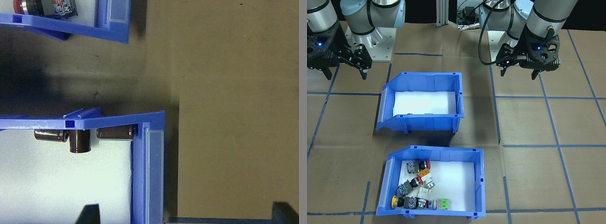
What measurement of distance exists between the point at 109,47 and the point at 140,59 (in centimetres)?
5.2

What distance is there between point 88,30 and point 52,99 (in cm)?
15.0

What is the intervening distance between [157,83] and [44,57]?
18.2 cm

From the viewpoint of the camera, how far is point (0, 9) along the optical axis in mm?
432

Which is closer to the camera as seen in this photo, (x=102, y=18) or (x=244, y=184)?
(x=102, y=18)

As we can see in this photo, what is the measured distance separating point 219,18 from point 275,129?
0.661 feet

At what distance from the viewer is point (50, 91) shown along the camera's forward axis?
1.502 ft

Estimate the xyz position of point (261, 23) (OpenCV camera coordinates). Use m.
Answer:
(0.177, -0.140, 0.432)

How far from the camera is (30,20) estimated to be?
316 millimetres

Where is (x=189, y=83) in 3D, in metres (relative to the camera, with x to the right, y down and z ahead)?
(0.063, -0.046, 0.448)

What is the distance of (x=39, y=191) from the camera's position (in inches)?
17.59

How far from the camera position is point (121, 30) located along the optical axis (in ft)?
1.278

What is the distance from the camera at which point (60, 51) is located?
450 mm

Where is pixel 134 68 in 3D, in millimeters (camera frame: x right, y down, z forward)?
(-23, -69, 448)

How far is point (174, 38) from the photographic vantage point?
17.33 inches

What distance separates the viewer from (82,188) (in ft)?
1.461

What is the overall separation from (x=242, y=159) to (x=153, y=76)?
20.2 cm

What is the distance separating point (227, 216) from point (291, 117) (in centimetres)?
19.9

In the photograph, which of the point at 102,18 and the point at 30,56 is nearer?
the point at 102,18

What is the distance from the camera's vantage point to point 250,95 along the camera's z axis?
0.447m

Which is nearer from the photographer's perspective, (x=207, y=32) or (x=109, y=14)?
(x=109, y=14)
